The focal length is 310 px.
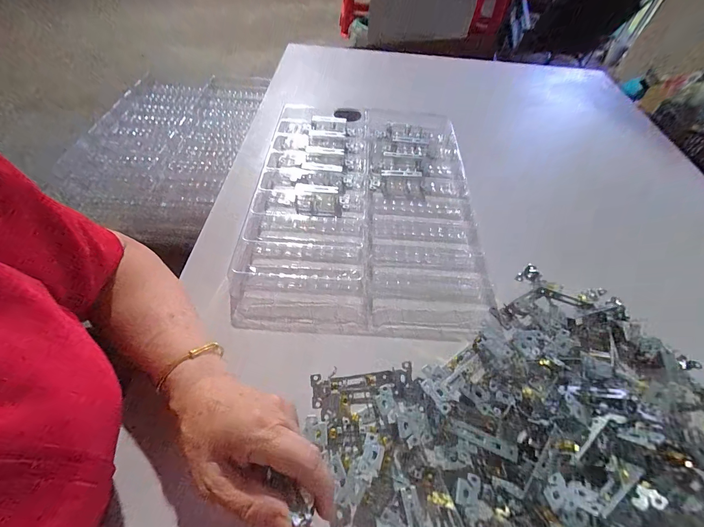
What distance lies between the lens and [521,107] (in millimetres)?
998

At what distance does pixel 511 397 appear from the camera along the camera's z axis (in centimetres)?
32.4

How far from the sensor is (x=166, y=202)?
2.098 feet

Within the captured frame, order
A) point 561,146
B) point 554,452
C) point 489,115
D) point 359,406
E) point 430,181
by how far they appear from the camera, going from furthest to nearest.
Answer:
1. point 489,115
2. point 561,146
3. point 430,181
4. point 359,406
5. point 554,452

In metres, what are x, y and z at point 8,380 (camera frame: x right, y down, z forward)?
(-0.199, 0.068, 0.182)

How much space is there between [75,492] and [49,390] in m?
0.06

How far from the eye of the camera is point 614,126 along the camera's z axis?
87.4 cm

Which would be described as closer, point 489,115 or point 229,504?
point 229,504

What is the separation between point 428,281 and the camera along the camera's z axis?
438 millimetres

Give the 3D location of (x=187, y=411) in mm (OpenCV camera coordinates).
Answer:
(-132, 119, 252)

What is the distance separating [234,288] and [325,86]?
90.0 centimetres

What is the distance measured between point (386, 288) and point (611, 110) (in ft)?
3.07

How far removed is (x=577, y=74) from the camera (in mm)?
886

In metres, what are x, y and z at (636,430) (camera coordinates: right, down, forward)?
(0.249, 0.146, 0.275)

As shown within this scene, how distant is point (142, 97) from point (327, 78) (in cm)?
54.3

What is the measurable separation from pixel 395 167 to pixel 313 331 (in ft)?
1.15

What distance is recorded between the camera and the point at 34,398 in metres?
0.19

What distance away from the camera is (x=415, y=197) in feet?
1.76

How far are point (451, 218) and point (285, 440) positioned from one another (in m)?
0.41

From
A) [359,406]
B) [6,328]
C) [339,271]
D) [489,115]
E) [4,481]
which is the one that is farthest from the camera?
[489,115]

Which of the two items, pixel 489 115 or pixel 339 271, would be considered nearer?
pixel 339 271

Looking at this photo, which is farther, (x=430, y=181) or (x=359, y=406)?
(x=430, y=181)

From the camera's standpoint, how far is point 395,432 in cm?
31.7
